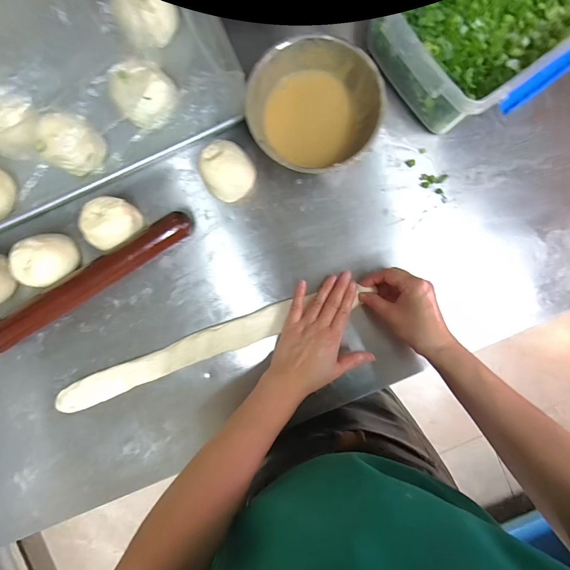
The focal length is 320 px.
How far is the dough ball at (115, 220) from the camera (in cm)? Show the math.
Edge pixels: (77, 223), (144, 223)
True size ≈ 9.1 cm
Apparent size = 144 - 77 = 67 px
Distance = focal length * true size / apparent size = 320 * 9.1 / 67 = 43.5 cm
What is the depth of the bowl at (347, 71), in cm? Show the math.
Edge pixels: (244, 103), (384, 103)
True size ≈ 18.7 cm
Apparent size = 384 - 244 = 140 px
Distance = focal length * true size / apparent size = 320 * 18.7 / 140 = 42.7 cm
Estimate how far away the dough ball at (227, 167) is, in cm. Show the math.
Edge pixels: (209, 143), (243, 197)
True size ≈ 8.8 cm
Apparent size = sqrt((243 - 209)^2 + (197 - 143)^2) = 64 px
Distance = focal length * true size / apparent size = 320 * 8.8 / 64 = 44.0 cm
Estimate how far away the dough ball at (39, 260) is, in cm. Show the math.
Edge pixels: (7, 258), (81, 258)
True size ≈ 10.1 cm
Apparent size = 81 - 7 = 74 px
Distance = focal length * true size / apparent size = 320 * 10.1 / 74 = 43.7 cm
